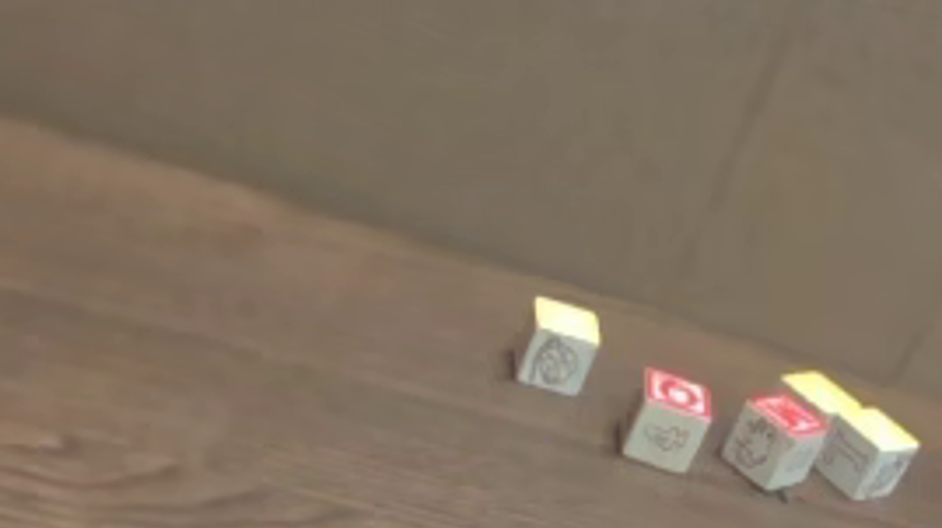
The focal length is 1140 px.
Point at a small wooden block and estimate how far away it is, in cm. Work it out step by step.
Pixel: (779, 431)
Edge pixels: (736, 418), (811, 463)
Apparent span = √((811 - 736)² + (463 - 418)²) = 87 px
Physical span ≈ 3.8 cm
Distance from the camera = focal length × physical span / apparent span = 1140 × 3.8 / 87 = 49.8 cm
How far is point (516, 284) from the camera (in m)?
0.610
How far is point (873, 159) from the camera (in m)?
0.602
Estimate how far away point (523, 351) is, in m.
0.517
